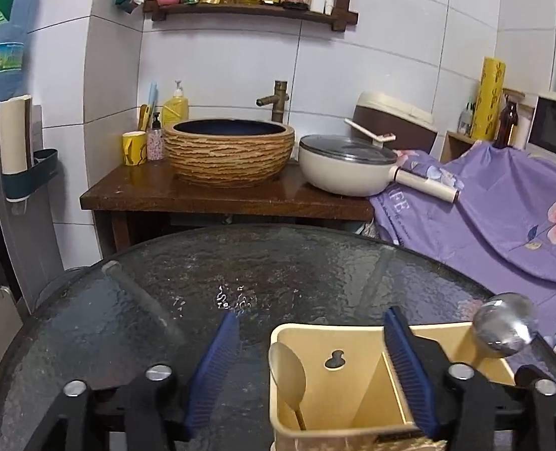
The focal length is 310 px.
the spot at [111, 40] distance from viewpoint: 69.9 cm
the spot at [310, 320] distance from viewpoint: 39.0 cm
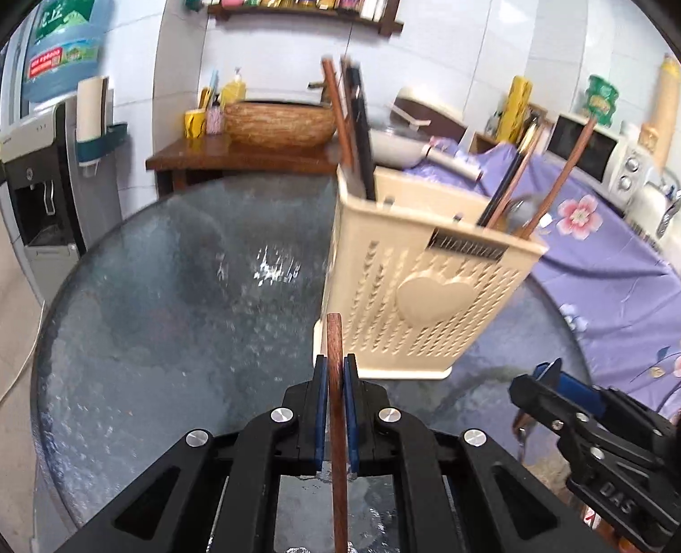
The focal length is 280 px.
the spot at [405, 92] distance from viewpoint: 85.5 cm
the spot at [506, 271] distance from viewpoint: 15.5 cm
